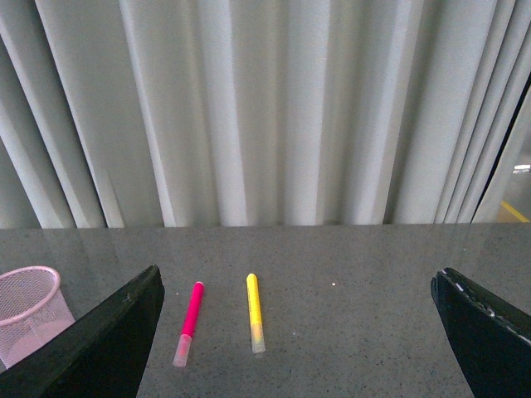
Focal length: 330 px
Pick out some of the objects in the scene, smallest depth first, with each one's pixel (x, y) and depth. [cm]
pink mesh cup: [34, 310], 32.9 cm
pink marker: [190, 322], 43.8 cm
yellow marker: [255, 321], 43.9 cm
white curtain: [114, 113], 58.0 cm

